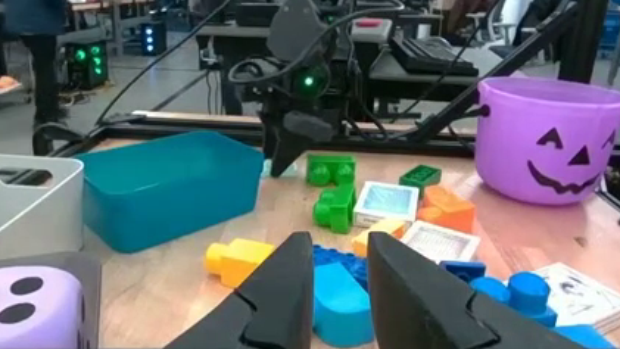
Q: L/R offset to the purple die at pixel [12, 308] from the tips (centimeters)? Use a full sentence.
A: The lateral offset of the purple die at pixel [12, 308] from the gripper fingertips is 15.5 centimeters left.
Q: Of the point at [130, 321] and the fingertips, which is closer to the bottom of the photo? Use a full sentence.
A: The point at [130, 321] is closer to the bottom edge than the fingertips.
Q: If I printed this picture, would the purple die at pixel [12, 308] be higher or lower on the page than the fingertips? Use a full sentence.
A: The purple die at pixel [12, 308] is lower in the picture.
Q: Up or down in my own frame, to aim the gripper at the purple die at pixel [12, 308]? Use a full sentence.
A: To aim directly at the purple die at pixel [12, 308], the end effector must shift, in its own frame, down.
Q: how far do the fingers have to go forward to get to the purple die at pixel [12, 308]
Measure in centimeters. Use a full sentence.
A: The approach depth from the fingertips to the purple die at pixel [12, 308] is about 10.7 centimeters.
